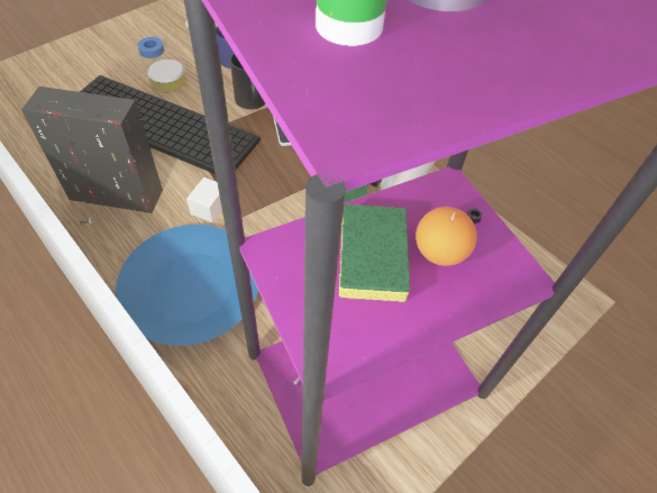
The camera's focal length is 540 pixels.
**Tell me the distance between the plate located at (181,285) and the can located at (166,75). Answer in inches.**
21.7 inches

**I'm trying to figure out how much farther back the point at (577,113) is than the can located at (166,75). Any idea in inches?**
43.9 inches

**Between the plate located at (181,285) and the point at (251,426), which is at greater depth?**
the plate located at (181,285)

